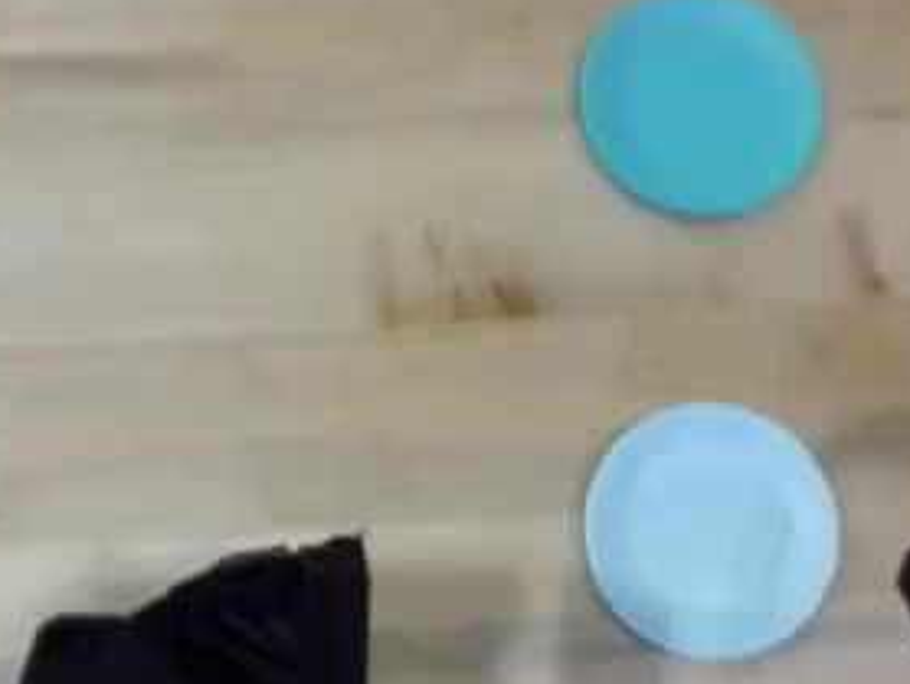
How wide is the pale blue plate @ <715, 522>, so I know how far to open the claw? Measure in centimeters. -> The width across the pale blue plate @ <715, 522> works out to 11.3 centimeters.
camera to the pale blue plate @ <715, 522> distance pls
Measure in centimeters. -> The picture puts the pale blue plate @ <715, 522> at a depth of 53.2 centimeters.
